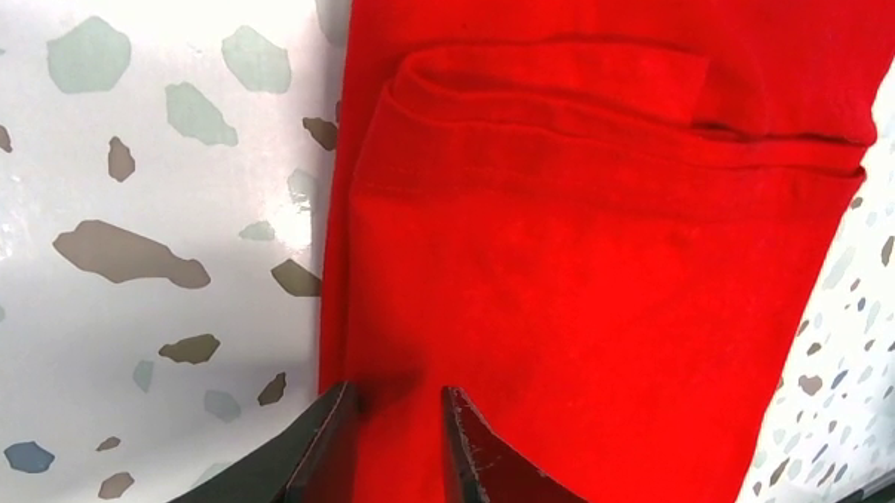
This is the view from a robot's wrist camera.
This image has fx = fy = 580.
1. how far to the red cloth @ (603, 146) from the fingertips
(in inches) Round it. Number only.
4
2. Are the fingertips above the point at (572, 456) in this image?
yes
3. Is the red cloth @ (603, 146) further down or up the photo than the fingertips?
up
